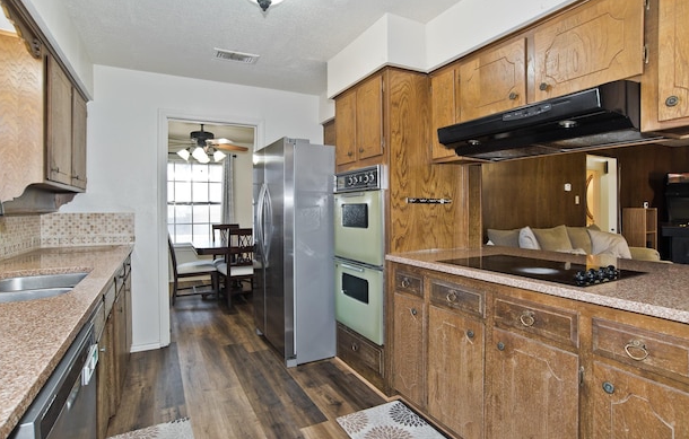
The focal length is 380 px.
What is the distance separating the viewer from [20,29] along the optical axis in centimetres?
180

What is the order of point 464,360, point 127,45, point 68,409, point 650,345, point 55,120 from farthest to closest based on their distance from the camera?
point 127,45, point 55,120, point 464,360, point 650,345, point 68,409

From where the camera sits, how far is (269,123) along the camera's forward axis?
3870mm

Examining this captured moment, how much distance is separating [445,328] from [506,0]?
5.74 feet

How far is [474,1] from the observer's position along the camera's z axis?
2.17m

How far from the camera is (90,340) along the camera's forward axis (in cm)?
130

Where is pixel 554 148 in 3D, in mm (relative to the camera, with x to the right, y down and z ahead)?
(1179, -400, 2122)

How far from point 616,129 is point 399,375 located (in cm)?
174

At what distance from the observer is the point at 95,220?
323cm

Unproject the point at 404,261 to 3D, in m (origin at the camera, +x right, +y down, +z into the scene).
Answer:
(0.36, 0.25, 2.26)

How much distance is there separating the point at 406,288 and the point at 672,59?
1.59 metres

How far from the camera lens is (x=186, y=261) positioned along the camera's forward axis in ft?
20.6

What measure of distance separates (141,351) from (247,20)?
2.83 meters

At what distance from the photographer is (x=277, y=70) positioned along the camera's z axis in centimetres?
335

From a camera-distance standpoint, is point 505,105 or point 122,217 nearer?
point 505,105

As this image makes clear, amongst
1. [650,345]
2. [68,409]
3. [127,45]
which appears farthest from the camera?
[127,45]

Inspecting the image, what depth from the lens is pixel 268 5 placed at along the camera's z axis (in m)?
1.87

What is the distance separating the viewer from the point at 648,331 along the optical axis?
45.5 inches

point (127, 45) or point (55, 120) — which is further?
point (127, 45)

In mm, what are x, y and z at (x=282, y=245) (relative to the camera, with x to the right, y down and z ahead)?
(-491, 208, 3026)

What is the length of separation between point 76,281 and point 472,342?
208 centimetres

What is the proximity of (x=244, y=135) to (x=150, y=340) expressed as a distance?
3562 millimetres

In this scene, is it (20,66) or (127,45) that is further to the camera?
(127,45)
